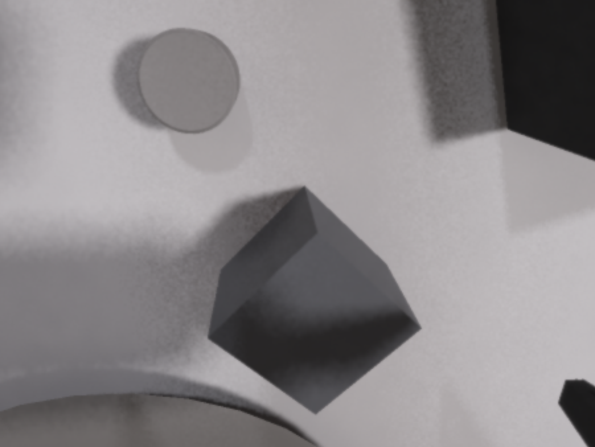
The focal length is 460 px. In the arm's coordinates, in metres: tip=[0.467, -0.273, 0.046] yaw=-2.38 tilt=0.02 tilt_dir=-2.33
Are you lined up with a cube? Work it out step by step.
Cube: at (310, 304)
Spot straight below the gripper: (279, 306)
Gap right in the image ~ 0.008 m
Gap up in the image ~ -0.001 m
Image right, in the arm's axes = (cos(yaw), sin(yaw)) = (cos(-2.38), sin(-2.38)) = (-0.724, -0.690)
Image up, in the arm's axes = (-sin(yaw), cos(yaw)) = (0.690, -0.724)
Move = gap right * image right + gap up * image up = 0.008 * (-0.724, -0.690) + (-0.001) * (0.690, -0.724) = (-0.006, -0.005) m
New position = tip + move = (0.467, -0.273) + (-0.006, -0.005) = (0.461, -0.278) m
Length of the move = sqrt((-0.006)**2 + (-0.005)**2) = 0.008 m
Lined up (within 0.02 m)? 0.008 < 0.02, so yes
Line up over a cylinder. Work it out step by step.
Cylinder: at (188, 80)
Spot straight below the gripper: (279, 306)
Gap right in the image ~ -0.020 m
Gap up in the image ~ 0.052 m
Image right, in the arm's axes = (cos(yaw), sin(yaw)) = (cos(-2.38), sin(-2.38)) = (-0.724, -0.690)
Image up, in the arm's axes = (-sin(yaw), cos(yaw)) = (0.690, -0.724)
Move = gap right * image right + gap up * image up = -0.020 * (-0.724, -0.690) + 0.052 * (0.690, -0.724) = (0.050, -0.024) m
New position = tip + move = (0.467, -0.273) + (0.050, -0.024) = (0.517, -0.297) m
Length of the move = sqrt(0.050**2 + (-0.024)**2) = 0.055 m
Lined up to begin with (within 0.02 m)? 0.055 >= 0.02, so no
